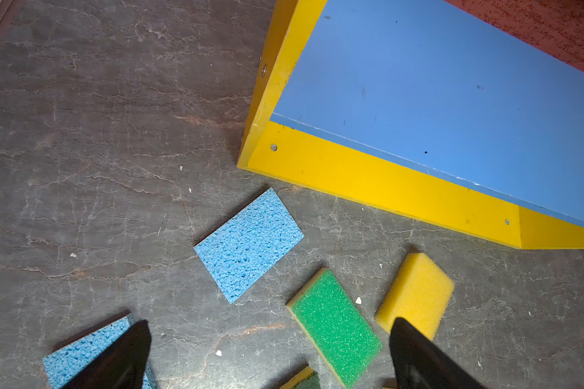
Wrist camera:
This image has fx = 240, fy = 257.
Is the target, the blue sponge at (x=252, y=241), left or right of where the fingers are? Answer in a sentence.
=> To reach the blue sponge at (x=252, y=241), the hand has to go left.
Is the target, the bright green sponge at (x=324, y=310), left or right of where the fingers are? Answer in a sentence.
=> To reach the bright green sponge at (x=324, y=310), the hand has to go right.
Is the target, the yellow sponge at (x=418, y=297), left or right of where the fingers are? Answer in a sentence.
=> To reach the yellow sponge at (x=418, y=297), the hand has to go right.
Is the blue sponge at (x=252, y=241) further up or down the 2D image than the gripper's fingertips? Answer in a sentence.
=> The blue sponge at (x=252, y=241) is further up in the 2D image.
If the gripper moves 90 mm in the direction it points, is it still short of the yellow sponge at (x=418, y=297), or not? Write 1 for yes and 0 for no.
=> 1
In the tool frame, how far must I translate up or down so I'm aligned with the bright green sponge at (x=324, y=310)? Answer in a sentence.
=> For the arm to point straight at the bright green sponge at (x=324, y=310), its up/down shift in the end effector's frame is 16.7 cm down.
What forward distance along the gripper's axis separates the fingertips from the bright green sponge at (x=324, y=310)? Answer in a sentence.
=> The axial distance from the jaws to the bright green sponge at (x=324, y=310) is 14.5 cm.
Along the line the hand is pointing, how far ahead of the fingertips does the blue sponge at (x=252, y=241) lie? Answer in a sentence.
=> The blue sponge at (x=252, y=241) lies ahead of the gripper tips, along the gripper axis, by 18.2 cm.
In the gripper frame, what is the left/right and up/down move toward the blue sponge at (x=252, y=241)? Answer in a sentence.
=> In the end effector's frame, pointing the fingers straight at the blue sponge at (x=252, y=241) calls for a shift of 2.2 cm left and 9.7 cm down.
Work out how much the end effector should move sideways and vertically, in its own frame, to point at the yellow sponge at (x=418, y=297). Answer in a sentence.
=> Aligning the claw with the yellow sponge at (x=418, y=297) in gripper coordinates takes 20.0 cm right and 17.7 cm down.
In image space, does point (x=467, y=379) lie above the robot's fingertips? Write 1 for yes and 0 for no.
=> 0.
